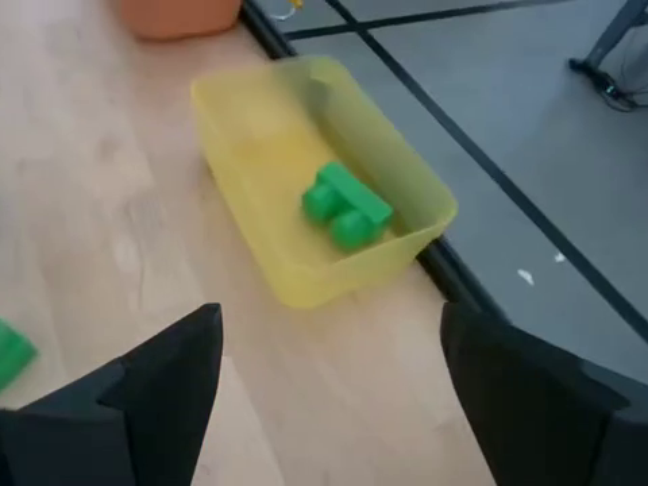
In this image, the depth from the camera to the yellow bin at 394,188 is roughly 33.0 centimetres.
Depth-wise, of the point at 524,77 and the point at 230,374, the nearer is the point at 230,374.
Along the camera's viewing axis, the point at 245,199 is 27.6 centimetres out.
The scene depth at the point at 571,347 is 132.1 centimetres.
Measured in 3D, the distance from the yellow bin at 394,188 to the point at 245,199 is 11.6 centimetres.
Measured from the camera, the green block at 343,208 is 32.7 centimetres away.
